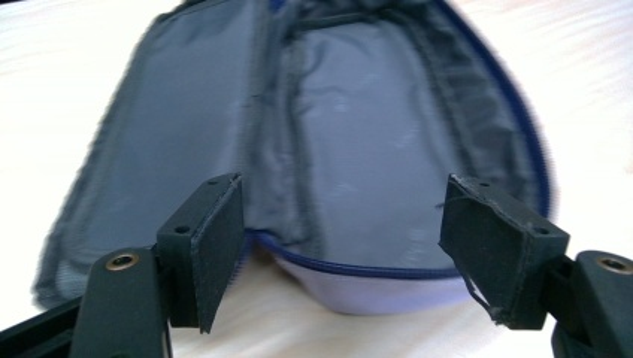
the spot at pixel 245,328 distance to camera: 142 mm
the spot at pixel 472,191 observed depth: 91 mm
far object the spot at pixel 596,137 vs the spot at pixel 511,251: the spot at pixel 596,137
